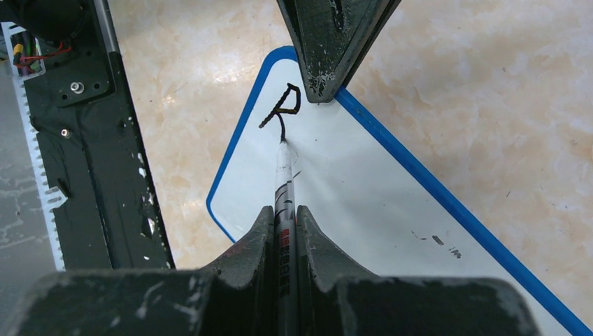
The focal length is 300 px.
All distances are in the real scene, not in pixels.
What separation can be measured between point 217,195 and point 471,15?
1.060 feet

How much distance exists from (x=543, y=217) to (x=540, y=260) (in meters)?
0.04

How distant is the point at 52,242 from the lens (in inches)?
13.31

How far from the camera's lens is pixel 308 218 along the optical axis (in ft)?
0.38

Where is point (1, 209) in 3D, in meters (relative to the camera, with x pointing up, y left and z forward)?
(-0.046, 0.340, 0.345)

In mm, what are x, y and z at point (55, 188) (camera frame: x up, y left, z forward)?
(-21, 275, 341)

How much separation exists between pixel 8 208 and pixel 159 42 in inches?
10.16

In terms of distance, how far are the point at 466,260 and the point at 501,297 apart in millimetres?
133

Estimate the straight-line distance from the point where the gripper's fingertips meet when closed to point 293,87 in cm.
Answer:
6.8

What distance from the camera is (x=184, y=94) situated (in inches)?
13.41

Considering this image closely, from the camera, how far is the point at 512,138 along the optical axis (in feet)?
1.01

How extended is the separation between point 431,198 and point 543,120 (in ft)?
0.84

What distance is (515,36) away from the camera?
0.31m

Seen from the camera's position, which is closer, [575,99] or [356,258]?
[356,258]

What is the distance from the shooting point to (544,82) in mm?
309

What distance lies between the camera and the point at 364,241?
0.602 ft

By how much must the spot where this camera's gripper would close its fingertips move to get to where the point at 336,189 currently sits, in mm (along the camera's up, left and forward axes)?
(9, -27, 31)

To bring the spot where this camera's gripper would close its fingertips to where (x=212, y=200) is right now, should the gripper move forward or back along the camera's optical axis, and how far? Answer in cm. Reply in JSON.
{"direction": "forward", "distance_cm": 14.3}

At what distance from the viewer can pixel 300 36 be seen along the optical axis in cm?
13.6

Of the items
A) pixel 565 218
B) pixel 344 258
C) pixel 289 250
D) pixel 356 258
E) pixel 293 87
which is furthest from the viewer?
pixel 565 218

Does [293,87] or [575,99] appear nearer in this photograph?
[293,87]

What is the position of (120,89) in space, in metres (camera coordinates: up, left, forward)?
(0.093, 0.203, 0.346)

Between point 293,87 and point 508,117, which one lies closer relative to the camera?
point 293,87

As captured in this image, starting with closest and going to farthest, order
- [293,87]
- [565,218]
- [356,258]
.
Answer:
[293,87] < [356,258] < [565,218]

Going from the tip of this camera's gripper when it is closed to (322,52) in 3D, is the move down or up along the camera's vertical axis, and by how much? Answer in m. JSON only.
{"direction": "up", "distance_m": 0.072}

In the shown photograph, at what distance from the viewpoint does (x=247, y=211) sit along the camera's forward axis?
0.26 meters

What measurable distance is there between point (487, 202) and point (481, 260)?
0.20 m
